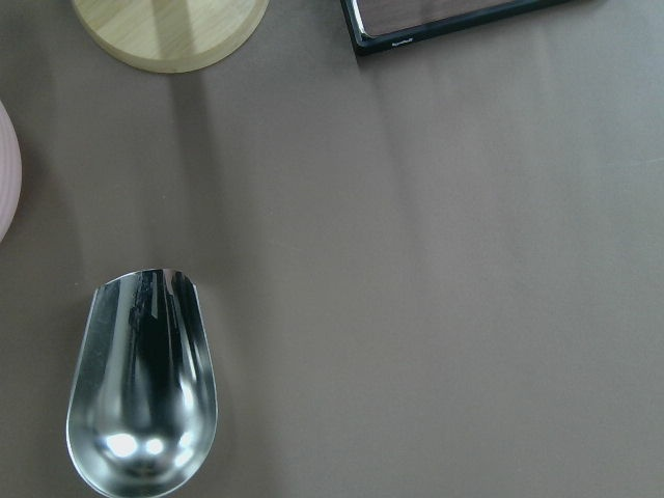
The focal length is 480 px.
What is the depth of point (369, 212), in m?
0.353
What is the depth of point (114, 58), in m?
0.355
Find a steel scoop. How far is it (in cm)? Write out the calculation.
Pixel: (142, 389)
Edges: (73, 383), (215, 383)
Size in pixels = 215 − 73 = 142 px
Actual size ≈ 9.3 cm
Distance from the camera = focal length × actual size ÷ size in pixels = 480 × 9.3 ÷ 142 = 31.4 cm
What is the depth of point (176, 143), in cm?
35.3
